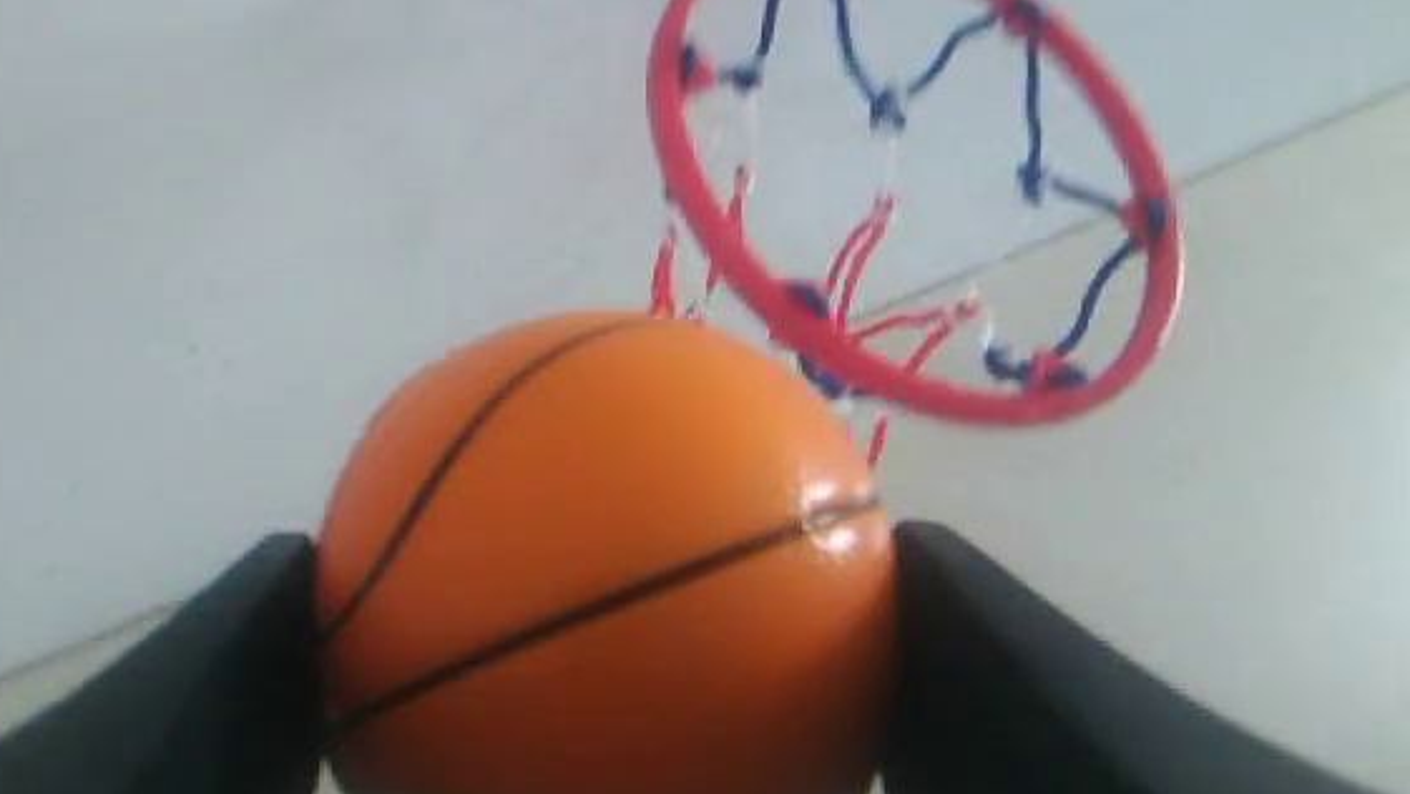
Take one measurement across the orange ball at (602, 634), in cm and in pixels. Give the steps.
Actual span ≈ 4.9 cm
Endpoints: (325, 634), (893, 634)
Span in the image = 893 − 325 = 568 px
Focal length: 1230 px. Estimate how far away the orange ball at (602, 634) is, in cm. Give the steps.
Depth = focal length × actual span / span in the image = 1230 × 4.9 / 568 = 10.6 cm
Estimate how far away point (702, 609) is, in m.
0.098
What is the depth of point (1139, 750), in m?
0.077
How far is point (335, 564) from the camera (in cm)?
10.7
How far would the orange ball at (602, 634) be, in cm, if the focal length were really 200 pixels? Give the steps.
Depth = focal length × actual span / span in the image = 200 × 4.9 / 568 = 1.7 cm
